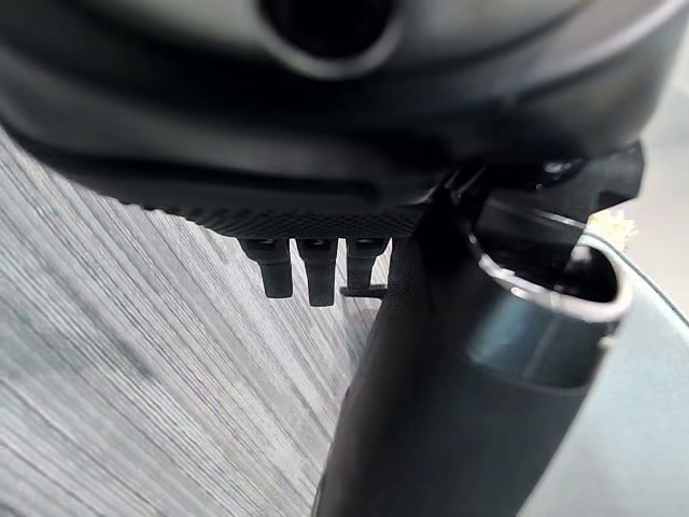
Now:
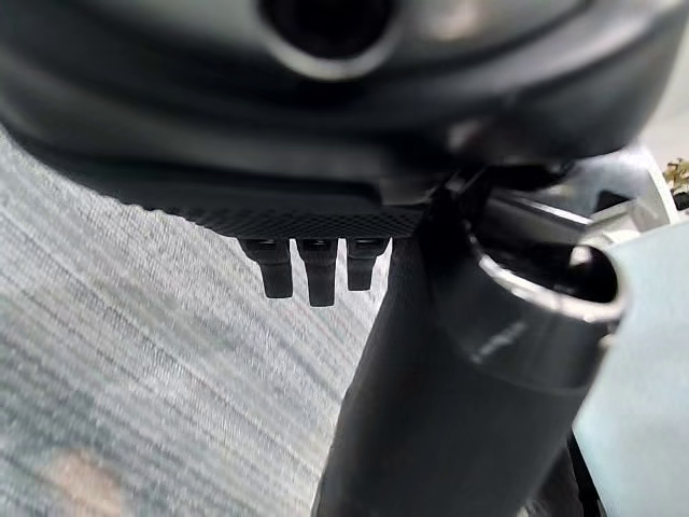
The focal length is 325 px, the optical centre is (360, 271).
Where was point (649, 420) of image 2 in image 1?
hidden
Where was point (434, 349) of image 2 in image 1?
on the gripper
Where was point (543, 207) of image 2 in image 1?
moved
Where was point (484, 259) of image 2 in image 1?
on the gripper
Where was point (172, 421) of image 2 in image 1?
out of view
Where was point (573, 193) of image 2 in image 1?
moved
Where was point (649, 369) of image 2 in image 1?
hidden
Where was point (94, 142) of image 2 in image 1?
on the gripper
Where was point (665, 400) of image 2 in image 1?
hidden
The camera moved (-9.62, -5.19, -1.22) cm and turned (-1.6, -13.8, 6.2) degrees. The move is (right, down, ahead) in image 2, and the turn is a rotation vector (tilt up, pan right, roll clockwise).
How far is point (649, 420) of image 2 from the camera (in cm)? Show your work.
Match in image 1: hidden, so can't triangulate
Estimated depth ≈ 48.8 cm
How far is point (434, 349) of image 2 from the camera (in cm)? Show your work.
Match in image 1: it moves with the camera, so can't triangulate
Estimated depth ≈ 5.9 cm
